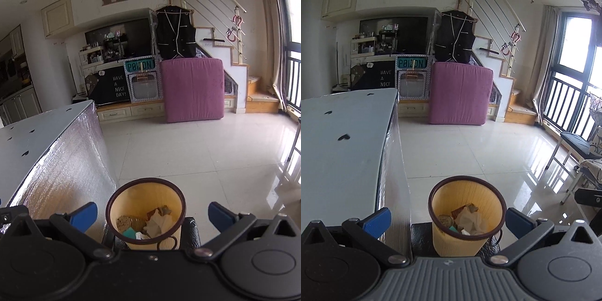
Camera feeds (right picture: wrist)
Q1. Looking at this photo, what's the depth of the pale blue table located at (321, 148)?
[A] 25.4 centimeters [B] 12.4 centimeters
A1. [A]

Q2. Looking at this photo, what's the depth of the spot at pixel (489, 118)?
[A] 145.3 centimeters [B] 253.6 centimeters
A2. [B]

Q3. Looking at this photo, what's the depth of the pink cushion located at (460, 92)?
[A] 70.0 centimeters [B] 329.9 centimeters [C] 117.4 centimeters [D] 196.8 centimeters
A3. [D]

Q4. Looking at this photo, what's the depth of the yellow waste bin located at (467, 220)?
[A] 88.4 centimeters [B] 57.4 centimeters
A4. [B]

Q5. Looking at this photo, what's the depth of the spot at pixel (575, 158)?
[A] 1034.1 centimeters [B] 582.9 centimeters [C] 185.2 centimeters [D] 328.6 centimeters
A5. [C]

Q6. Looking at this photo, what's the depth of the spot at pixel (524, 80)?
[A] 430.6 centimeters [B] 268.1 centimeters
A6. [B]

